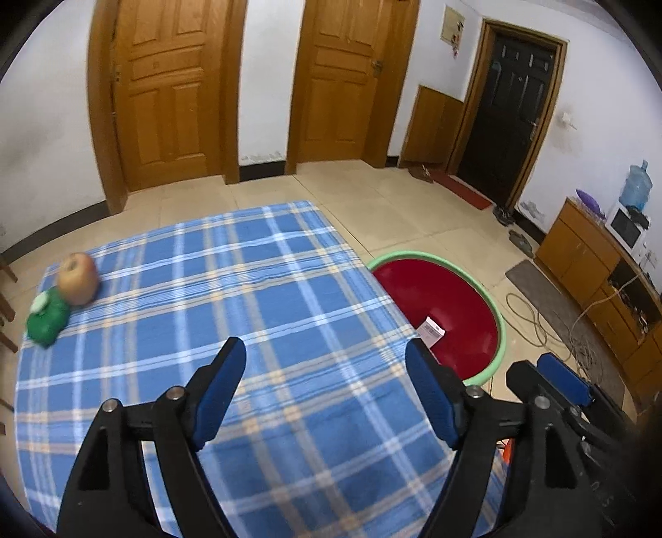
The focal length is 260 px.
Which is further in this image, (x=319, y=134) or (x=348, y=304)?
(x=319, y=134)

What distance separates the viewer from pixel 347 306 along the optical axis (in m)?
0.29

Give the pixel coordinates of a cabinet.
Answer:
(588, 257)

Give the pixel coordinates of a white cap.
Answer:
(40,302)

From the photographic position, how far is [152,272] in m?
0.28

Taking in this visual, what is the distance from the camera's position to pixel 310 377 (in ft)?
0.74

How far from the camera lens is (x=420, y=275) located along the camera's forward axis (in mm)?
430

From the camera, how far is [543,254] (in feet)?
4.58

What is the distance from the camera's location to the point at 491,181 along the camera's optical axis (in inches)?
84.91

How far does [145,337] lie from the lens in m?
0.22

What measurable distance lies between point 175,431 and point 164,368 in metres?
0.20

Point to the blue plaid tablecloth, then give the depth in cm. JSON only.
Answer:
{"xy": [248, 290], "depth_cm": 29.0}

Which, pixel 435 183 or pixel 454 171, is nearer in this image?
pixel 435 183

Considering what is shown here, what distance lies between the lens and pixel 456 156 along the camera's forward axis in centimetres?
238.0

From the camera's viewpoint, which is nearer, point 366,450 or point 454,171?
point 366,450

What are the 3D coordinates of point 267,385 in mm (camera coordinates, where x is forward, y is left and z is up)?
(212, 55, -102)

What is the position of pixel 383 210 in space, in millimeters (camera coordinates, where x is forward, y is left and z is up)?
(1615, -362, 417)

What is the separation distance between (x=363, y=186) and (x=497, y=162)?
1.56 metres

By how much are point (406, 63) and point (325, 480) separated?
2.39 m

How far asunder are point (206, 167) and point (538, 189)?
9.283ft

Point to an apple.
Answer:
(77, 278)
